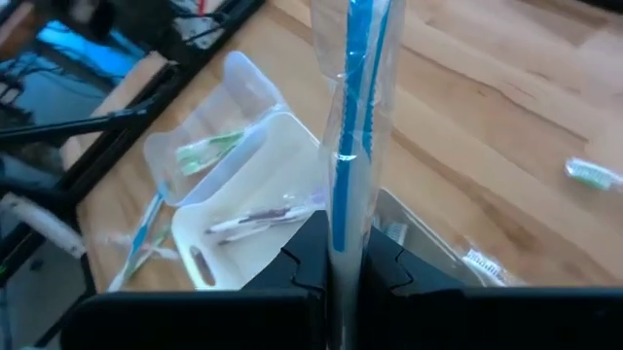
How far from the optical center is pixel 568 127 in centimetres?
30.4

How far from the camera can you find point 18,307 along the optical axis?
79.75 inches

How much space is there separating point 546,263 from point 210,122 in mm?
474

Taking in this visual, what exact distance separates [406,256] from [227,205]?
13.72 inches

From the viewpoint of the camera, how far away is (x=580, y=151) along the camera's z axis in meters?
0.293

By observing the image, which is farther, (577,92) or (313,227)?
(577,92)

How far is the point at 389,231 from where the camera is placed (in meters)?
0.312

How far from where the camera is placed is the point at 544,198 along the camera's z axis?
293 millimetres

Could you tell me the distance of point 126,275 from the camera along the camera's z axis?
0.485 metres

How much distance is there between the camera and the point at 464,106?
1.162 feet

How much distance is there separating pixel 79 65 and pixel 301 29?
135.8 cm

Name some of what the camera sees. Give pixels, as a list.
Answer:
- clear crinkly wrapper [355,116]

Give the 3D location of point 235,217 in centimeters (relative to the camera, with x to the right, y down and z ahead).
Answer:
(-9.4, 5.6, 40.0)

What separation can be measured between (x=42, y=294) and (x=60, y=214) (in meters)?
1.978

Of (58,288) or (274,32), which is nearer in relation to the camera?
(274,32)

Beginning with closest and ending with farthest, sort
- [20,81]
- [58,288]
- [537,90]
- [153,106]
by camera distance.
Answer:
[537,90] < [153,106] < [20,81] < [58,288]

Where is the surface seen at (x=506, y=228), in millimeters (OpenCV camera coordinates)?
(186, 54, 298)

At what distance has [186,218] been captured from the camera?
37.9 centimetres
